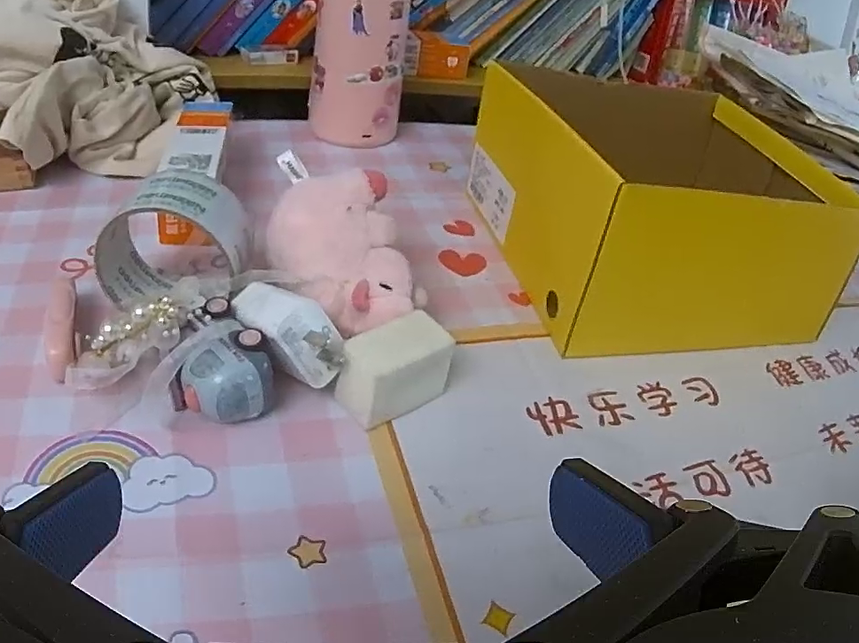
<question>If rows were numbered upward starting from the bottom edge, which of the white block near (397, 365) or the grey tape roll would be in a higher-numbered row?</question>
<answer>the grey tape roll</answer>
<question>With y measured upward from the image's bottom edge, which of the grey tape roll or the white block near (397, 365) comes first when sorting by y ascending?</question>
<answer>the white block</answer>
<question>Would the grey tape roll have to move rightward in the picture to reach its centre?</question>
<answer>yes</answer>
<question>From the viewpoint of someone standing in front of the camera but facing away from the lens, on which side, right or left, does the grey tape roll sit relative to the white block near (397, 365)?</question>
<answer>left</answer>
